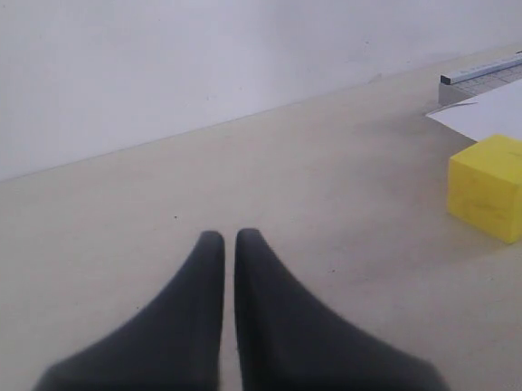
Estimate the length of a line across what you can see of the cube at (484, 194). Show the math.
Real span ≈ 8.2 cm
Opposite edges: (484, 138), (484, 232)
Span in pixels = 232 - 138 = 94 px
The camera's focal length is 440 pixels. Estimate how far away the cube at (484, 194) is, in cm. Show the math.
Distance = focal length × real span / span in pixels = 440 × 8.2 / 94 = 38.4 cm
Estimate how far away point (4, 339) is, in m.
0.37
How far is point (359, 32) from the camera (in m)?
0.69
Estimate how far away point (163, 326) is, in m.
0.07
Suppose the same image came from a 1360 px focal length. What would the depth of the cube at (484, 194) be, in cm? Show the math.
Distance = focal length × real span / span in pixels = 1360 × 8.2 / 94 = 118.6 cm
